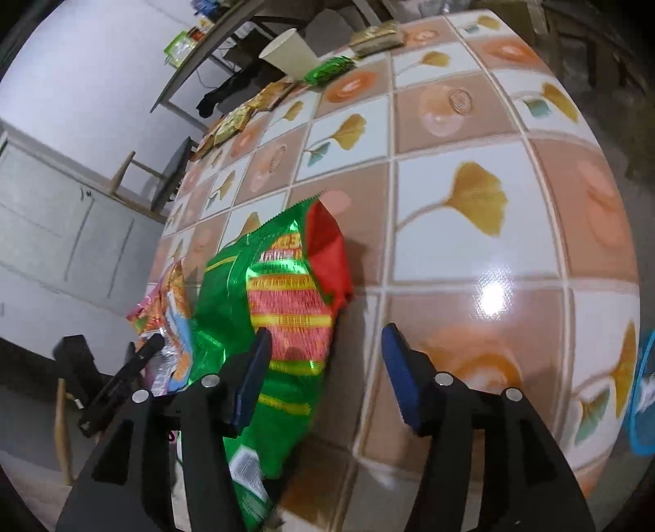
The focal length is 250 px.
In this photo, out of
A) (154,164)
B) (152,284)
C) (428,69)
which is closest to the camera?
(428,69)

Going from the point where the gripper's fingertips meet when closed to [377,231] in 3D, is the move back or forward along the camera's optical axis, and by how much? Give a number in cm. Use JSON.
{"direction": "forward", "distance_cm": 2.1}

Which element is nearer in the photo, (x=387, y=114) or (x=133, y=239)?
(x=387, y=114)

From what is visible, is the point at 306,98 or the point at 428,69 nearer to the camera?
the point at 428,69

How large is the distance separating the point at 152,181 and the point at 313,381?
1835 mm

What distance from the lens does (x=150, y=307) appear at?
0.26 m

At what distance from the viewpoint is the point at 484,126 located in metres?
0.12

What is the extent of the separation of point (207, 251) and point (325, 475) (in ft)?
0.86

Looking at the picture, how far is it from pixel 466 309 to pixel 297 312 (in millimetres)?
85

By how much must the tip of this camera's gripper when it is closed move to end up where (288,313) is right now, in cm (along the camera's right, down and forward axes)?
(-2.0, -1.4, 0.3)

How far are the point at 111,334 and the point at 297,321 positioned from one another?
79.78 inches

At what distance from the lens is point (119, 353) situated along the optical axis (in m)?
1.36

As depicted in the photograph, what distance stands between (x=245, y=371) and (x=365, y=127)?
0.21 meters

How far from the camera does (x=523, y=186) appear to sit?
0.330 ft

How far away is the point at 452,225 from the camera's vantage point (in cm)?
12.2

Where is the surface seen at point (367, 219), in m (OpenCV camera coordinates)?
(0.028, -0.033, 0.158)

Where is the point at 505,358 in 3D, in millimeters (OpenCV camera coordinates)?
(80, 39, 85)

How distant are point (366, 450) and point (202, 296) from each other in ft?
0.50

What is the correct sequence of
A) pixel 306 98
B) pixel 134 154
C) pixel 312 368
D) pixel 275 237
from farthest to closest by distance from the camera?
pixel 134 154
pixel 306 98
pixel 275 237
pixel 312 368

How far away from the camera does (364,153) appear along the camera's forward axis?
0.595ft

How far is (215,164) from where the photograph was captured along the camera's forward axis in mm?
400

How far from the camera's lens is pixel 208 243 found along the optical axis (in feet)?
0.95

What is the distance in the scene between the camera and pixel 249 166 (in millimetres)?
298

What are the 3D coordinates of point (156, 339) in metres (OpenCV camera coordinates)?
(-0.196, 0.082, 0.241)

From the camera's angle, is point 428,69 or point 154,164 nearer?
point 428,69

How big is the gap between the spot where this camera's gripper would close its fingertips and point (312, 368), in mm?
17

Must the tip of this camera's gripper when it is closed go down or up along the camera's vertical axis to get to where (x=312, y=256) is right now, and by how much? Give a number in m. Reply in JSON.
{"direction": "up", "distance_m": 0.044}
